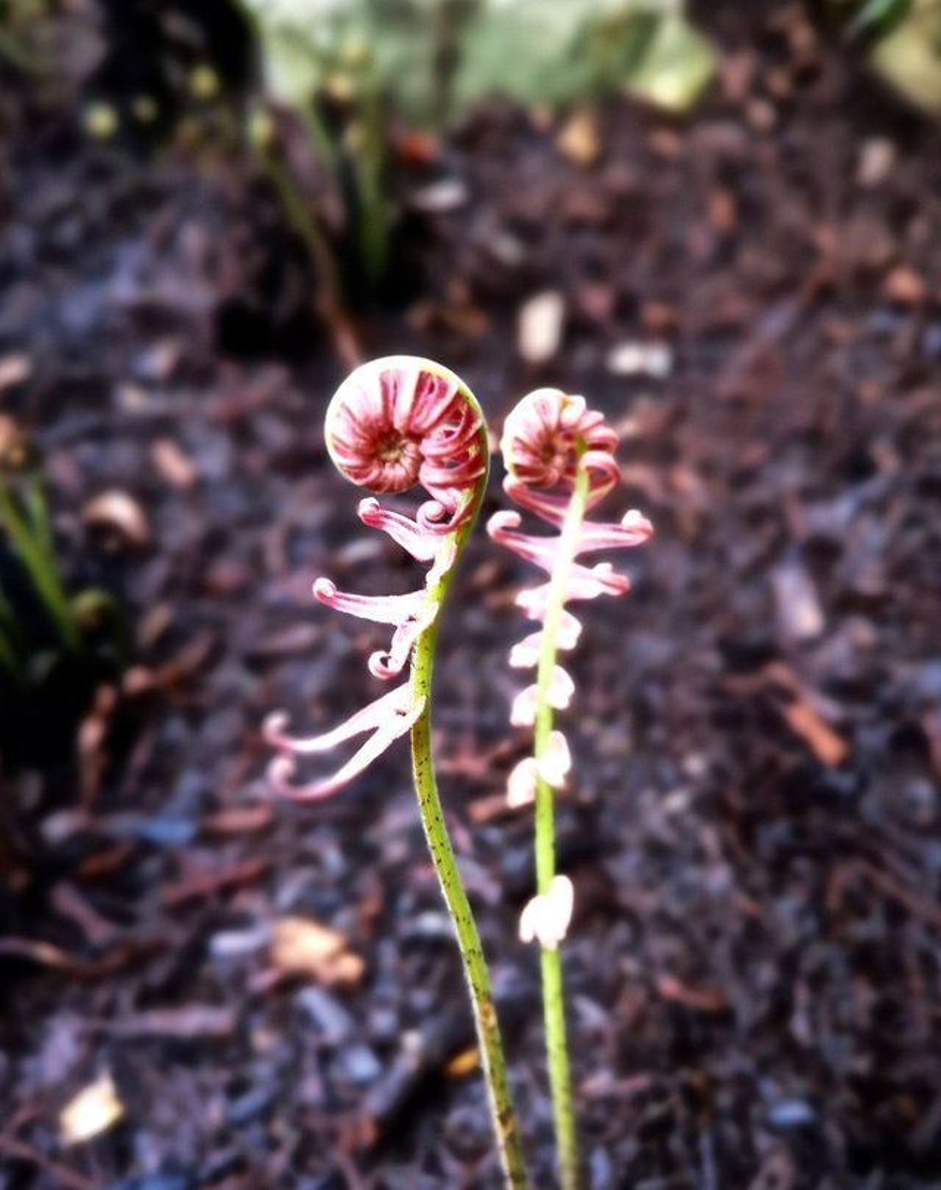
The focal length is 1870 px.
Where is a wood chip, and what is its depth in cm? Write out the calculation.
Pixel: (315, 953)
Edges: (274, 934), (362, 974)
Size in pixels = sqrt((362 - 274)^2 + (974 - 934)^2) = 97 px
True size ≈ 2.7 cm
Distance = focal length * true size / size in pixels = 1870 * 2.7 / 97 = 52.1 cm
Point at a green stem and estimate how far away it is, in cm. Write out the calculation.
Pixel: (453, 871)
Edges: (482, 430), (506, 1183)
Size in pixels = sqrt((506 - 482)^2 + (1183 - 430)^2) = 753 px
True size ≈ 15.3 cm
Distance = focal length * true size / size in pixels = 1870 * 15.3 / 753 = 38.0 cm
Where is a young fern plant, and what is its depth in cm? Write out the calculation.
Pixel: (453, 474)
Edges: (388, 362), (512, 1186)
Size in pixels = sqrt((512 - 388)^2 + (1186 - 362)^2) = 833 px
True size ≈ 15.6 cm
Distance = focal length * true size / size in pixels = 1870 * 15.6 / 833 = 35.0 cm
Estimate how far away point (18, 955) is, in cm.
52.4
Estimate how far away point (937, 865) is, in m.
0.544
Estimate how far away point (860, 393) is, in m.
0.680
